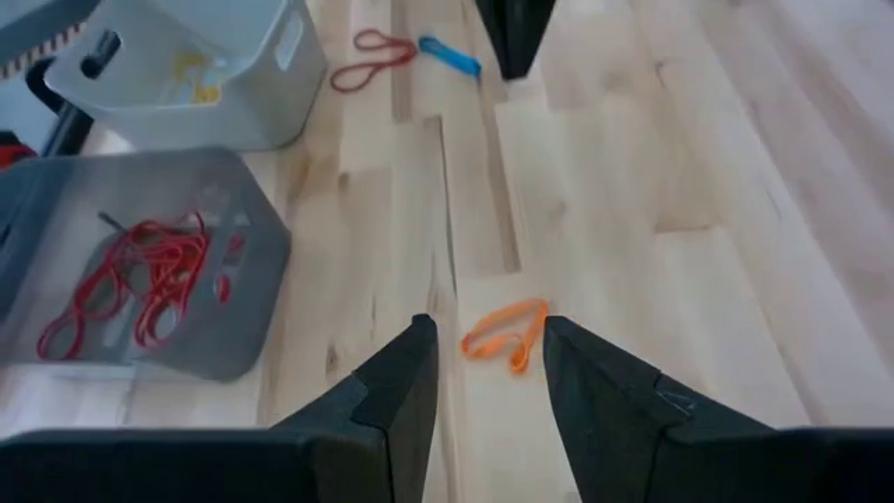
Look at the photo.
Operator: Does the white basket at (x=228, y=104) lie on the left-hand or right-hand side of the gripper?
Robot: left
Operator: Compute the distance along the gripper's forward axis from the finger tips to the white basket. (Unit: inches) Round it. Leave out the unit.
Robot: 10
Operator: I want to point straight at the white basket. In my camera view, up or down?
Robot: up
